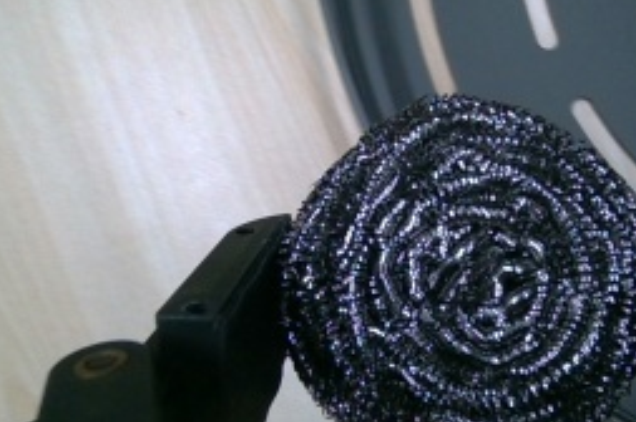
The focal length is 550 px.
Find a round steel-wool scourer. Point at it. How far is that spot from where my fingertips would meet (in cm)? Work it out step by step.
Where the fingertips would meet: at (444, 242), depth ≈ 11.2 cm
Round steel-wool scourer: at (471, 285), depth ≈ 6.7 cm
Ahead = object depth − fingertip depth = 6.7 − 11.2 = -4.5 cm
Right of the fingertips ≈ 0.0 cm
Down from the fingertips ≈ 0.3 cm
Distance = √(ahead² + right² + down²) = √((-4.5)² + 0.0² + 0.3²) = 4.5 cm
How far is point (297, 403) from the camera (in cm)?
20.2
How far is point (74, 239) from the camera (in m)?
0.206
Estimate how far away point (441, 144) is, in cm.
7.1
